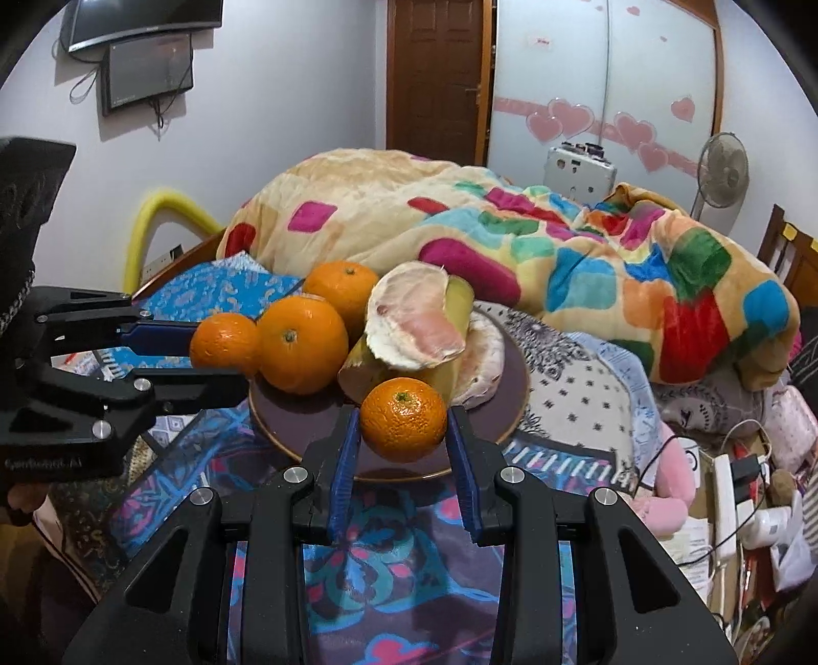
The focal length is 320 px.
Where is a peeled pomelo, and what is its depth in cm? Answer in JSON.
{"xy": [410, 331], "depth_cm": 16.8}
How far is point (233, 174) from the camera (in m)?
1.248
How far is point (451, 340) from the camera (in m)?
0.161
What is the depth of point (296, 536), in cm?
6.4
